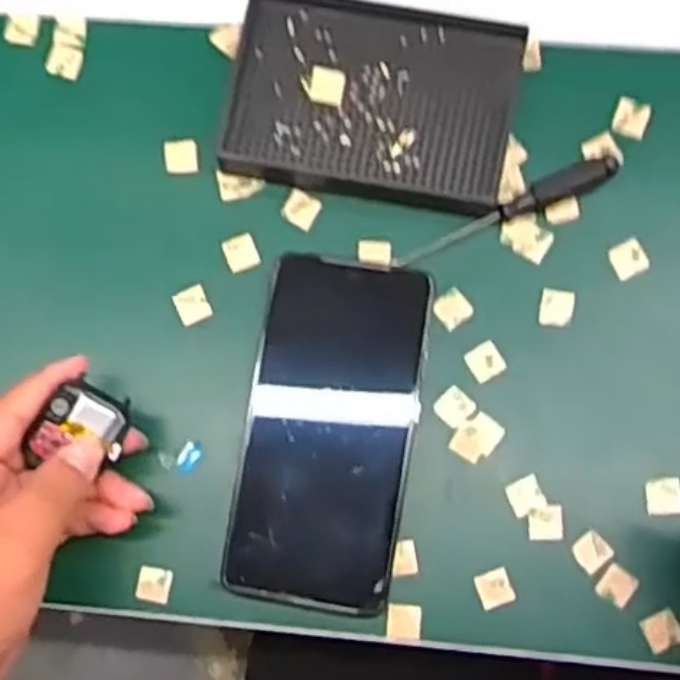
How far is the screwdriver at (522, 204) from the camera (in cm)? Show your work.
Opposite edges: (394, 260), (619, 168)
Real size across the line of sight ~ 11.7 cm
Size in the image = sqrt((619 - 394)**2 + (260 - 168)**2) = 243 px
Focal length ~ 910 px
Distance = focal length * real size / size in the image = 910 * 11.7 / 243 = 43.8 cm
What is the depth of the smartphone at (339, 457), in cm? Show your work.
Opposite edges: (360, 264), (303, 607)
Real size across the line of sight ~ 16.4 cm
Size in the image = sqrt((360 - 303)**2 + (607 - 264)**2) = 348 px
Distance = focal length * real size / size in the image = 910 * 16.4 / 348 = 42.9 cm
